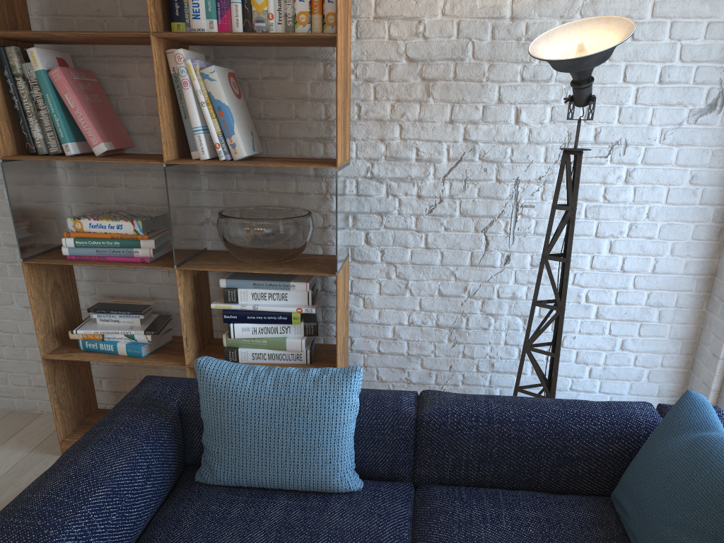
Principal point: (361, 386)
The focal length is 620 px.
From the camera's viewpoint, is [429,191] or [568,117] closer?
[568,117]

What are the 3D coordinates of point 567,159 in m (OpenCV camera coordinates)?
(0.74, -0.82, 2.21)

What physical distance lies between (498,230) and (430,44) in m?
0.79

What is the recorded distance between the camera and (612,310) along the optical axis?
9.12ft

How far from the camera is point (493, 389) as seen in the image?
3.00 meters

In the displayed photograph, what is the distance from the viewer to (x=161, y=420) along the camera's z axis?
194 centimetres

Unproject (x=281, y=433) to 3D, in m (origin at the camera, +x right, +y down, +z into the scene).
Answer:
(-0.24, 0.14, 1.87)

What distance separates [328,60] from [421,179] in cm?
60

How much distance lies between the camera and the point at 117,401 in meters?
3.25

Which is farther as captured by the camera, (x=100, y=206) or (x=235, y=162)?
(x=100, y=206)

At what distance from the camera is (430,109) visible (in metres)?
2.53

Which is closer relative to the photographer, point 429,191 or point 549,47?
point 549,47

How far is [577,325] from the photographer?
111 inches

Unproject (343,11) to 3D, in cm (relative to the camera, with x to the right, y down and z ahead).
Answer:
(-7, -132, 217)

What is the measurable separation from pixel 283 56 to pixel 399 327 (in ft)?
4.07

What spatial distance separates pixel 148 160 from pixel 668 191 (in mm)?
2093

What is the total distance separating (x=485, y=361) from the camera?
9.66 ft

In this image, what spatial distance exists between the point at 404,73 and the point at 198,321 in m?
1.35

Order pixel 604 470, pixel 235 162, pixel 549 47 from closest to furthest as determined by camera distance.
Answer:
pixel 604 470
pixel 549 47
pixel 235 162

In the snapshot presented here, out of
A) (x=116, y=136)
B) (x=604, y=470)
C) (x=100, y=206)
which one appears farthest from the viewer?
(x=100, y=206)

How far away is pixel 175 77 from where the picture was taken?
2.28m

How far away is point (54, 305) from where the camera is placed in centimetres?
277

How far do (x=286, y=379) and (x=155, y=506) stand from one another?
547 millimetres
